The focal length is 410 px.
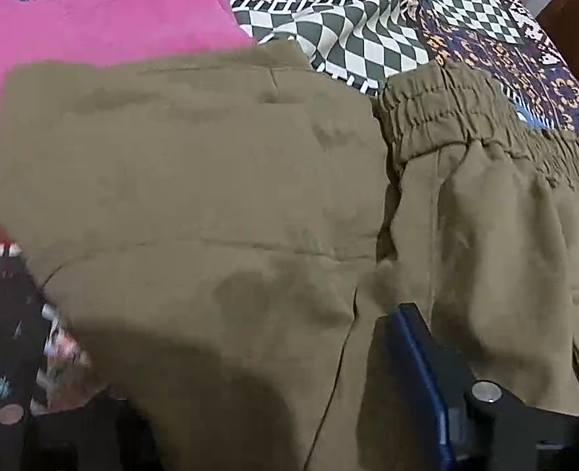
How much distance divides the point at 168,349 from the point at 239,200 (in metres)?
0.04

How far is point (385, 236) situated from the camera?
13.1cm

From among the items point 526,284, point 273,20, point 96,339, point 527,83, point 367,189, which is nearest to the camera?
point 96,339

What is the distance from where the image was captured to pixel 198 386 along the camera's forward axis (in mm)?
87

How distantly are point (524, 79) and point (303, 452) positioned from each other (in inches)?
15.22

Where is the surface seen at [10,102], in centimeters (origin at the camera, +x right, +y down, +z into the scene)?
(-7.7, -3.5, 8.7)

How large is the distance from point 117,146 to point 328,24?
0.14 m

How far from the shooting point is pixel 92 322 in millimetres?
84

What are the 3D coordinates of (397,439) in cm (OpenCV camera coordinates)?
(2.7, 5.2, 9.1)

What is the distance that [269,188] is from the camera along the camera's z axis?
116 mm

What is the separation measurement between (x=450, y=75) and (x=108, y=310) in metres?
0.15

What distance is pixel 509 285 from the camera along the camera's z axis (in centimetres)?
11.0

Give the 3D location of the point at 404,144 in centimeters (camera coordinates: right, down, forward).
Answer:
(4.4, -3.4, 14.6)

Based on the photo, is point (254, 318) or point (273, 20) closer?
point (254, 318)

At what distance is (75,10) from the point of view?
8.30 inches

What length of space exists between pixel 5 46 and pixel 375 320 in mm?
237

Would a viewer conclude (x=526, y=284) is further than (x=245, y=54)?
No

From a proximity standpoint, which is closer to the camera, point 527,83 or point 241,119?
point 241,119

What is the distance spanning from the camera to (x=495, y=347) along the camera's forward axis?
0.10 m

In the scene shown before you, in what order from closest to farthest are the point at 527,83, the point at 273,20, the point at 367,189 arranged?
the point at 367,189, the point at 273,20, the point at 527,83

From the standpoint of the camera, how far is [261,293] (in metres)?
0.10

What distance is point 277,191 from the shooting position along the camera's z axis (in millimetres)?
117

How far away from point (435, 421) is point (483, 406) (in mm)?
11
